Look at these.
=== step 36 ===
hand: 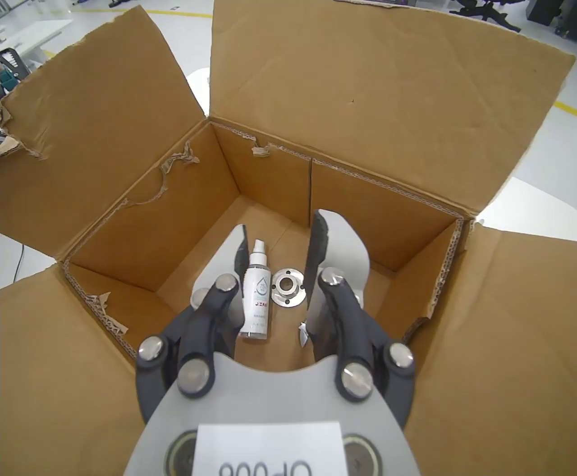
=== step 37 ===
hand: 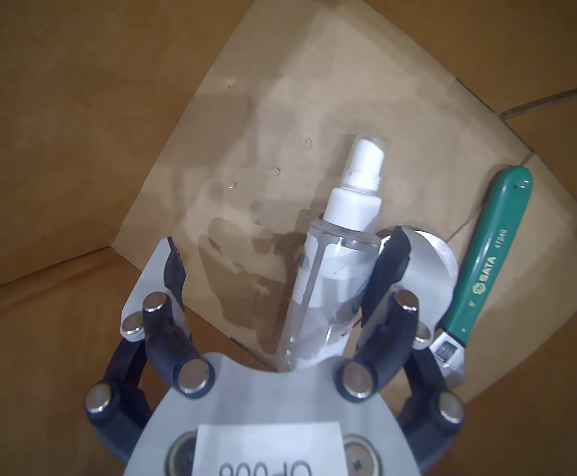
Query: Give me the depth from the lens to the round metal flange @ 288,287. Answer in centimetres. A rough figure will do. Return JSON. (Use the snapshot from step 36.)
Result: {"answer_cm": 31}
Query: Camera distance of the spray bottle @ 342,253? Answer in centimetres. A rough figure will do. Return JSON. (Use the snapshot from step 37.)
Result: {"answer_cm": 10}
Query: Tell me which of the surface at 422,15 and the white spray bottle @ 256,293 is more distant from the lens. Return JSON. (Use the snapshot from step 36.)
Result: {"answer": "white spray bottle @ 256,293"}
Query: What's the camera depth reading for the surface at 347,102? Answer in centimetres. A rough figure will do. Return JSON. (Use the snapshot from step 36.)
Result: {"answer_cm": 18}
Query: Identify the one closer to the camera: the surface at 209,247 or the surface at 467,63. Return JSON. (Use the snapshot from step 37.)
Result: {"answer": "surface at 467,63"}
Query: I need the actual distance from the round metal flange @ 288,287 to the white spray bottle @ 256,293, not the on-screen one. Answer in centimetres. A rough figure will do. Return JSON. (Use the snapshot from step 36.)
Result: {"answer_cm": 5}
